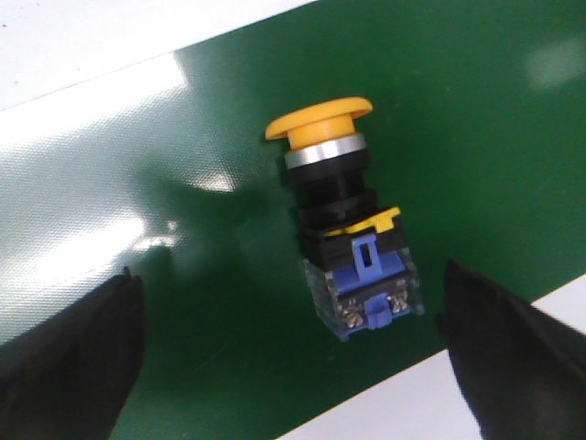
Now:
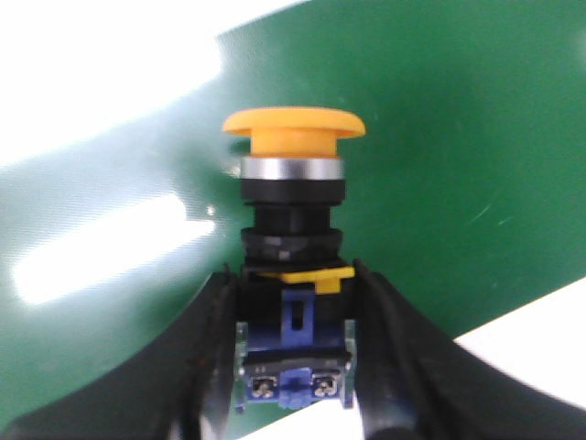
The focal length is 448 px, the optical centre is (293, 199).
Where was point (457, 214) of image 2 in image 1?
hidden
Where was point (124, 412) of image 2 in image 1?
on the gripper
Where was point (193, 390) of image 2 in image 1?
on the gripper
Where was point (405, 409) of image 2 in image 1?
on the gripper
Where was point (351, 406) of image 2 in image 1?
on the gripper
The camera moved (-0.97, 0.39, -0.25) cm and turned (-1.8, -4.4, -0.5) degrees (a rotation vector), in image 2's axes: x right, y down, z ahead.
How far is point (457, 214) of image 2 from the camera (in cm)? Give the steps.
Same point in image 1: hidden, so can't triangulate
Depth by eye: about 16.7 cm
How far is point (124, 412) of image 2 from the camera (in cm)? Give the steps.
Same point in image 1: it moves with the camera, so can't triangulate
Depth by eye: about 6.2 cm
